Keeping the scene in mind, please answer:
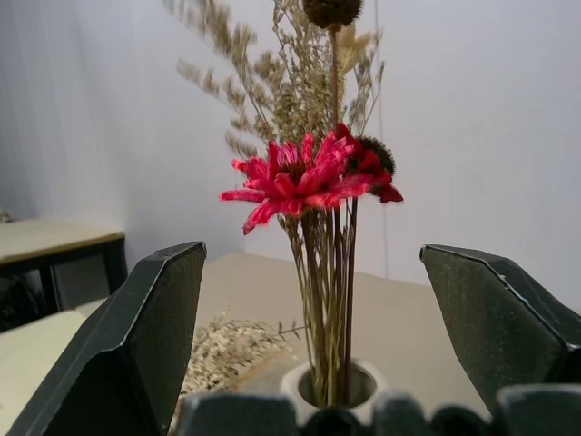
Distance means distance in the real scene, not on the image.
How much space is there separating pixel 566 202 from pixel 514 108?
0.451ft

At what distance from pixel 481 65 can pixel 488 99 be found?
0.153 feet

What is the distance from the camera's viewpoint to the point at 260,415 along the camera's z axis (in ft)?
0.146

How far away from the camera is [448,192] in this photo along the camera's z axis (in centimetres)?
54.0

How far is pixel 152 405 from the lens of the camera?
64 mm

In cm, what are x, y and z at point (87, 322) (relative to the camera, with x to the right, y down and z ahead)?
(-3.5, 1.8, 6.3)

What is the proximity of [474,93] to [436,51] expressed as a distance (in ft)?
0.271

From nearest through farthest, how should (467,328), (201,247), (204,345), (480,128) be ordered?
(467,328), (201,247), (204,345), (480,128)

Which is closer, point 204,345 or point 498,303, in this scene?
point 498,303

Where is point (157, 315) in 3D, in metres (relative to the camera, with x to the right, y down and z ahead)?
(-0.025, 0.019, 0.068)

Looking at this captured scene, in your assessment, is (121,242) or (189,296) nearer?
(189,296)

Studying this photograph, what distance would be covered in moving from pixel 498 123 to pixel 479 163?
0.194 feet

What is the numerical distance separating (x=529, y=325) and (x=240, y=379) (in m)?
0.262

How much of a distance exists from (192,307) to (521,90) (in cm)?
53.1

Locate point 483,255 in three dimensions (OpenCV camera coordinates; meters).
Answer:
(0.045, 0.009, 0.081)

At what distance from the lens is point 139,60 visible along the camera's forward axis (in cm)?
88.5

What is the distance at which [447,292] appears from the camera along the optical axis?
9.3 centimetres

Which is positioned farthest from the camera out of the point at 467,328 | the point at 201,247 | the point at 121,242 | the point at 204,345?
the point at 121,242

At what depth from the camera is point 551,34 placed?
1.423 ft

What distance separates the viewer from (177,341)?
0.253ft

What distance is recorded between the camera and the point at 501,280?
0.071m

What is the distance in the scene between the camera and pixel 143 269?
74 millimetres
